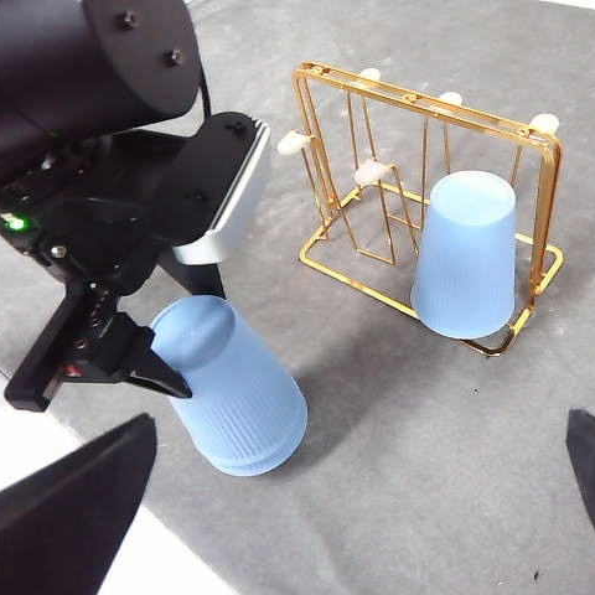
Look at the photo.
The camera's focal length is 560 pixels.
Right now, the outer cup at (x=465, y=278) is 26.9 cm from the gripper tips.
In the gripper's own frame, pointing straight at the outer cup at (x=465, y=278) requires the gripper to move down.
